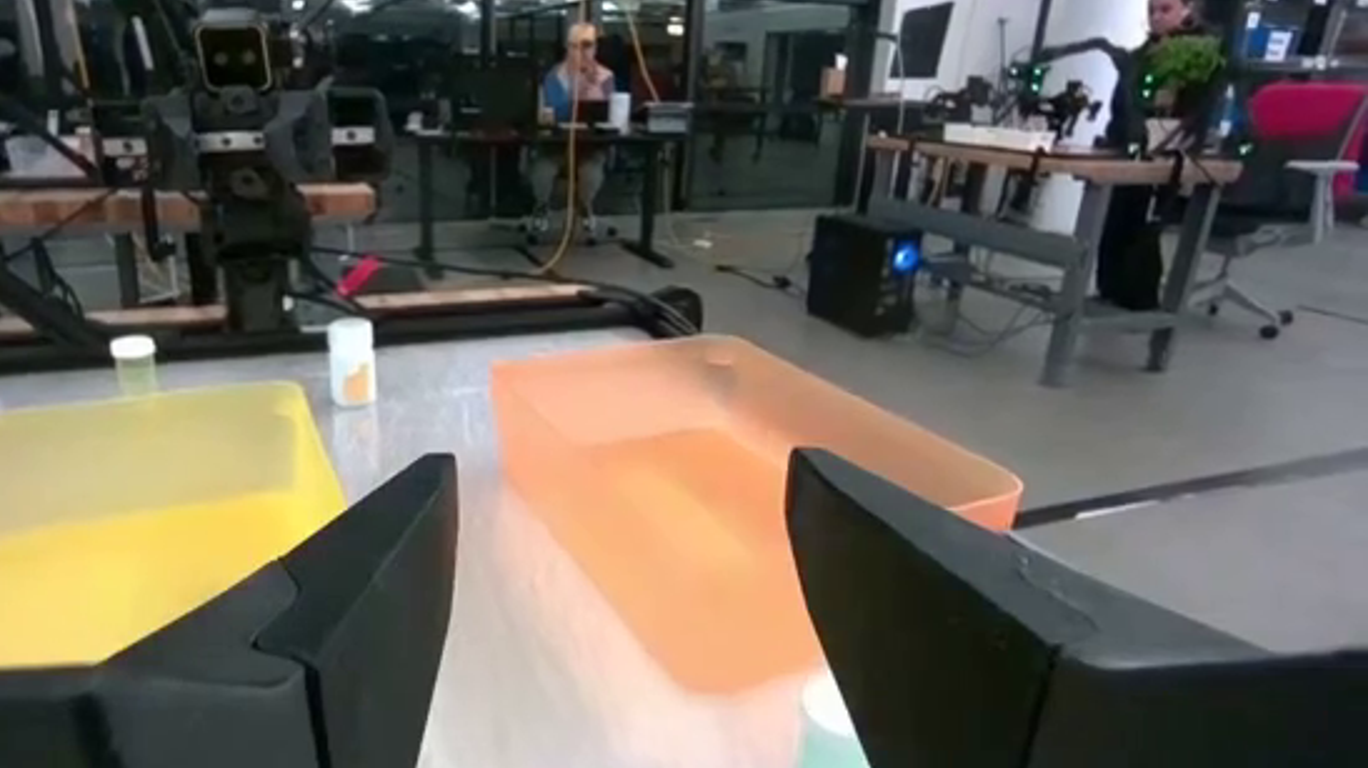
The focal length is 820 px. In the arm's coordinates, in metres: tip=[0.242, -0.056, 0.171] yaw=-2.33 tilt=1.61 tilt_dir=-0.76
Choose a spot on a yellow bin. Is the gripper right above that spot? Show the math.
Yellow bin: at (68, 514)
Spot straight below the gripper: below the image
Gap right in the image ≈ -0.277 m
Gap up in the image ≈ 0.295 m
Image right, in the arm's axes = (cos(yaw), sin(yaw)) = (cos(-2.33), sin(-2.33)) = (-0.688, -0.725)
Image up, in the arm's axes = (-sin(yaw), cos(yaw)) = (0.725, -0.688)
Move = gap right × image right + gap up × image up = -0.277 × (-0.688, -0.725) + 0.295 × (0.725, -0.688) = (0.404, -0.002) m
Goal = tip + move = (0.242, -0.056) + (0.404, -0.002) = (0.646, -0.058) m
Length of the move = √(0.404² + (-0.002)²) = 0.404 m
Lined up (within 0.02 m)? 0.404 ≥ 0.02, so no
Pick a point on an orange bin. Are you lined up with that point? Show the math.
Orange bin: at (744, 486)
Spot straight below the gripper: below the image
Gap right in the image ≈ 0.106 m
Gap up in the image ≈ 0.357 m
Image right, in the arm's axes = (cos(yaw), sin(yaw)) = (cos(-2.33), sin(-2.33)) = (-0.688, -0.725)
Image up, in the arm's axes = (-sin(yaw), cos(yaw)) = (0.725, -0.688)
Move = gap right × image right + gap up × image up = 0.106 × (-0.688, -0.725) + 0.357 × (0.725, -0.688) = (0.186, -0.322) m
Goal = tip + move = (0.242, -0.056) + (0.186, -0.322) = (0.428, -0.378) m
Length of the move = √(0.186² + (-0.322)²) = 0.372 m
Lined up (within 0.02 m)? 0.372 ≥ 0.02, so no
